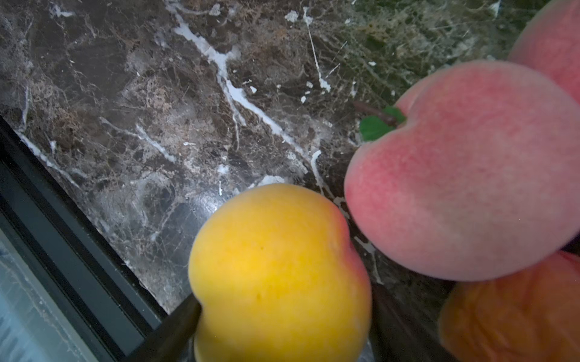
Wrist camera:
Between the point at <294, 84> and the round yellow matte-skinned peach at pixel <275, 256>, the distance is 117 millimetres.
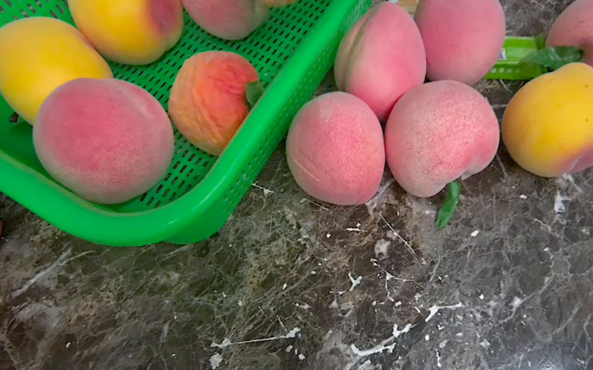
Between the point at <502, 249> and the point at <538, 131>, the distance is 88 millimetres.
